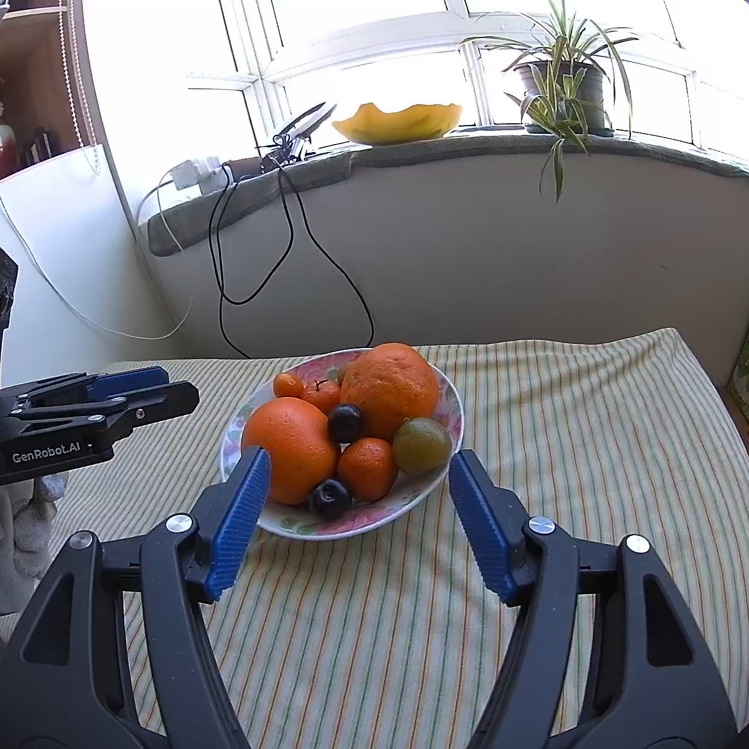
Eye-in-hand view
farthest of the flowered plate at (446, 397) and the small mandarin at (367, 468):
The flowered plate
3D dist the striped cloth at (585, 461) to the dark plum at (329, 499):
17.1 centimeters
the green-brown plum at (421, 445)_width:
3.3 centimeters
